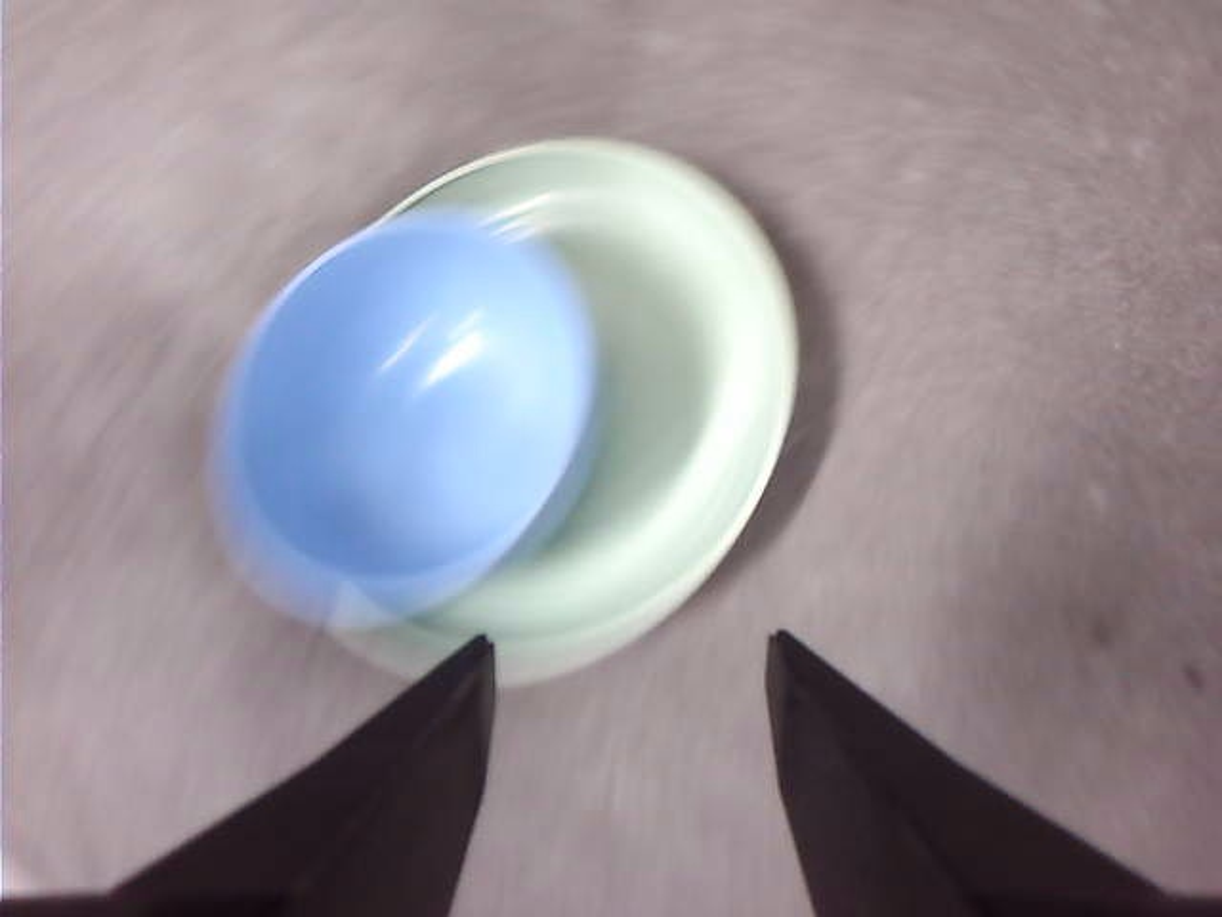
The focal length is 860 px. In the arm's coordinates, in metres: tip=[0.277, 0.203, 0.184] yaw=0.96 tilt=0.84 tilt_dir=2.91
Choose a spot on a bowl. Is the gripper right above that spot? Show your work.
Bowl: at (411, 423)
Where the gripper would land: (828, 743)
Offset right in the picture: about -0.146 m
Offset up in the picture: about 0.119 m
Picture right, in the arm's axes = (cos(yaw), sin(yaw)) = (cos(0.96), sin(0.96)) = (0.574, 0.819)
Picture up, in the arm's axes = (-sin(yaw), cos(yaw)) = (-0.819, 0.574)
Move = offset right * picture right + offset up * picture up = -0.146 * (0.574, 0.819) + 0.119 * (-0.819, 0.574) = (-0.181, -0.051) m
Goal = tip + move = (0.277, 0.203) + (-0.181, -0.051) = (0.096, 0.152) m
Length of the move = sqrt((-0.181)^2 + (-0.051)^2) = 0.188 m
Lined up (within 0.02 m)? 0.188 >= 0.02, so no
